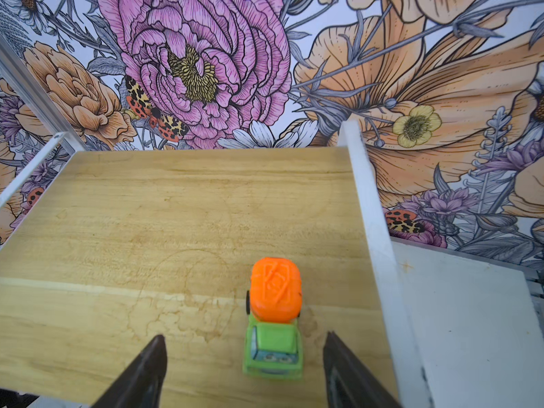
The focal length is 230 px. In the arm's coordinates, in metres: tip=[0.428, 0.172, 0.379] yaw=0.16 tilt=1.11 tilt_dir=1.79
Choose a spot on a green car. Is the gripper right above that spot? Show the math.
Green car: pixel (274, 343)
Spot straight below the gripper: (246, 352)
Error right in the image ≈ 0.013 m
Error up in the image ≈ 0.002 m
Image right, in the arm's axes = (cos(yaw), sin(yaw)) = (cos(0.16), sin(0.16)) = (0.987, 0.159)
Image up, in the arm's axes = (-sin(yaw), cos(yaw)) = (-0.159, 0.987)
Move = error right × image right + error up × image up = 0.013 × (0.987, 0.159) + 0.002 × (-0.159, 0.987) = (0.013, 0.004) m
New position = tip + move = (0.428, 0.172) + (0.013, 0.004) = (0.441, 0.176) m
Distance to move = √(0.013² + 0.004²) = 0.014 m
Lined up (within 0.02 m)? 0.014 < 0.02, so yes
